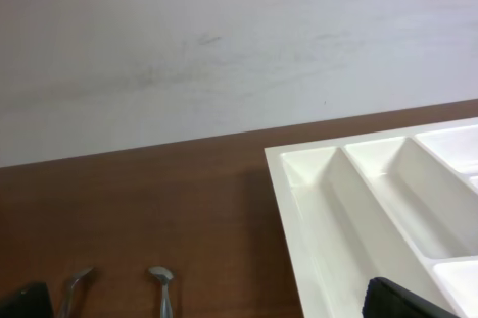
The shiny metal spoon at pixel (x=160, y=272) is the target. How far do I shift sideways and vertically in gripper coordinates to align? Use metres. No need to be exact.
In the tool frame, pointing the fingers straight at the shiny metal spoon at pixel (x=160, y=272) calls for a shift of 0.05 m to the left and 0.16 m down.
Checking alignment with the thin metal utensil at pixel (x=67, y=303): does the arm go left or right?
Confirmed: left.
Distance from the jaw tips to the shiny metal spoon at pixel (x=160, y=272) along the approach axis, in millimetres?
About 188 mm, forward only.
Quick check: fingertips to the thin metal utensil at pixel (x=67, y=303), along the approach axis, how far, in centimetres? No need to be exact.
Estimated 17 cm.
